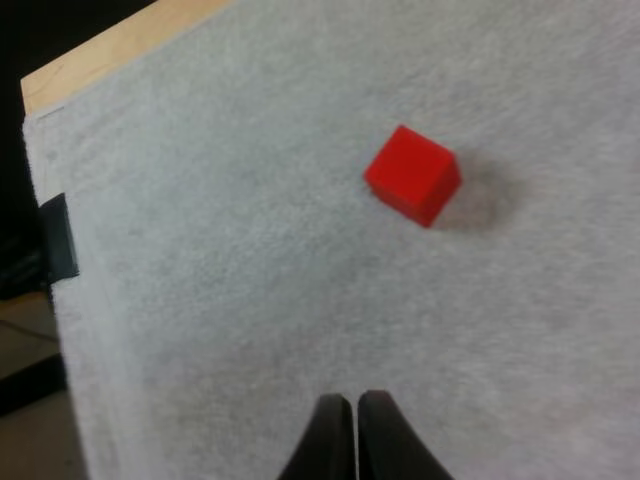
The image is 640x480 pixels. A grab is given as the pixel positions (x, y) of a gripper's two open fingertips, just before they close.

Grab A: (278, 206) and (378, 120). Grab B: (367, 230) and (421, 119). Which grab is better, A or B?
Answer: B

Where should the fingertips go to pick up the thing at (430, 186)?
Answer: [[361, 221], [474, 148]]

